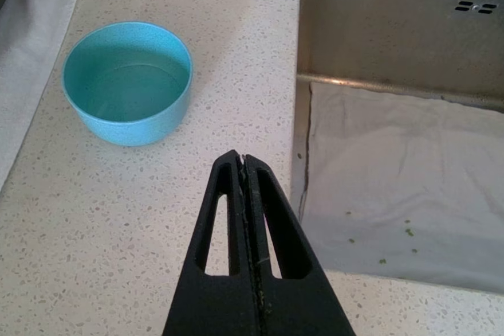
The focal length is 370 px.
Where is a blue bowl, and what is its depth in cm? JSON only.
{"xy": [127, 69], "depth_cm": 35.1}
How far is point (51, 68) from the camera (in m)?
0.374
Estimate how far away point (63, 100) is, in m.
0.359
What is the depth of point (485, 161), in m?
0.563
